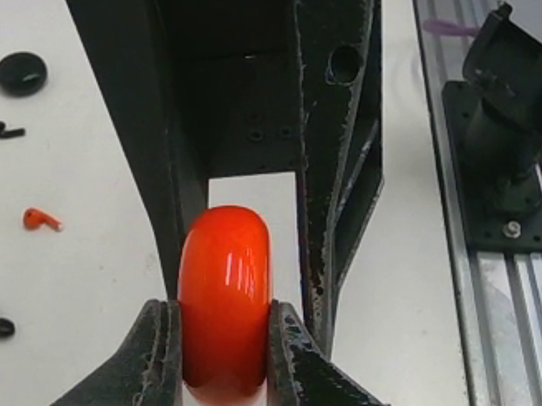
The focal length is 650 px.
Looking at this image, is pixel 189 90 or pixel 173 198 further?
pixel 189 90

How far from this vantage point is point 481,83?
20.05 inches

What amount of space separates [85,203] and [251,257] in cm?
42.2

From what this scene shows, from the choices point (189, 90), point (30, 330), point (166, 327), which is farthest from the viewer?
point (30, 330)

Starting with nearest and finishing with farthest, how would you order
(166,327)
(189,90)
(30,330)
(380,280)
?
(166,327) < (189,90) < (30,330) < (380,280)

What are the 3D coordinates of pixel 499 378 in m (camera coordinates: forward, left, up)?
(0.465, -0.162, -0.125)

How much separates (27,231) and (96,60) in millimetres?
384

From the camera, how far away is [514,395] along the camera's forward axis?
0.457m

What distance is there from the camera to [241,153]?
0.219m

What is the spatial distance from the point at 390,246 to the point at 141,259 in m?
0.199

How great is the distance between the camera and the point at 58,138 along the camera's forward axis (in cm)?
58.0

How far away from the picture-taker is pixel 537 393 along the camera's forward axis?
46.0 cm

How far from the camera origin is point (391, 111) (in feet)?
2.069

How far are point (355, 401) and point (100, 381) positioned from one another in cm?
3.7

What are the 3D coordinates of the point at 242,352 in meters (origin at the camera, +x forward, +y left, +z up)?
(0.135, 0.006, -0.031)

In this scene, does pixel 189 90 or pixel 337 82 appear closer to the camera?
pixel 337 82

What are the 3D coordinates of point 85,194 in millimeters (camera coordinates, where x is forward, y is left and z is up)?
(541, 157, 7)

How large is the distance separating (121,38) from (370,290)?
37.2 cm

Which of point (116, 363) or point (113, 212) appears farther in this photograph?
point (113, 212)

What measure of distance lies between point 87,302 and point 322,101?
363mm

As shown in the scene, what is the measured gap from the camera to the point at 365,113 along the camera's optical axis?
0.635 feet

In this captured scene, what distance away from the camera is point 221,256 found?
0.458 feet

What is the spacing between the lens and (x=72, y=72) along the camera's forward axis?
2.088 ft
